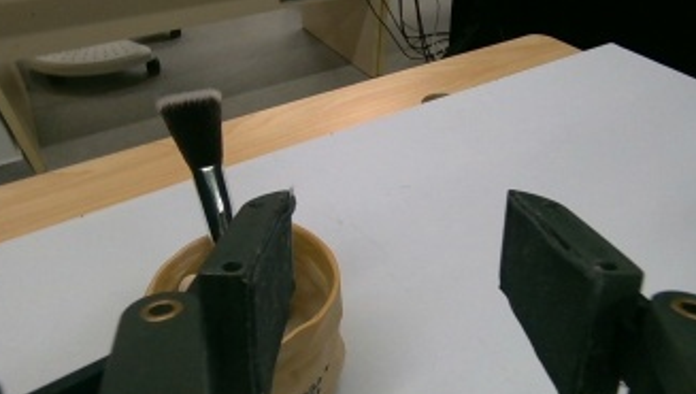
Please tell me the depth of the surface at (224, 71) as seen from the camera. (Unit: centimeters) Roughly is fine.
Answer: Around 178cm.
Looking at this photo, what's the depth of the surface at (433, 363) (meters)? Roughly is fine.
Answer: Around 0.24m.
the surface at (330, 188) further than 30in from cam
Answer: No.
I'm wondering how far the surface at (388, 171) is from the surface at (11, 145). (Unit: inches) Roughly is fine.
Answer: Around 50in.
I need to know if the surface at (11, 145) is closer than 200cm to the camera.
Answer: Yes.
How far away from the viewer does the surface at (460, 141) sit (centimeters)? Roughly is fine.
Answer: Around 40cm.
